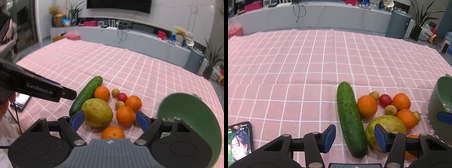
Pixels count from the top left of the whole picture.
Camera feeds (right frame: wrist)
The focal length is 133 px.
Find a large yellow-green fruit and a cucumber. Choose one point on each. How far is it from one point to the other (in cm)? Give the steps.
Large yellow-green fruit: at (391, 126), depth ≈ 18.8 cm
Cucumber: at (350, 119), depth ≈ 21.3 cm
Offset across the image ≈ 6.3 cm
Depth offset = 21.3 − 18.8 = 2.5 cm
Distance = √(offset across the image² + depth offset²) = √(6.3² + 2.5²) = 6.8 cm
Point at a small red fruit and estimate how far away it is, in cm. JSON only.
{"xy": [385, 99], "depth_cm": 27.7}
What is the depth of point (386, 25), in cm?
155.2
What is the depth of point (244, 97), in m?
0.228
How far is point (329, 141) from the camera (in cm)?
11.0
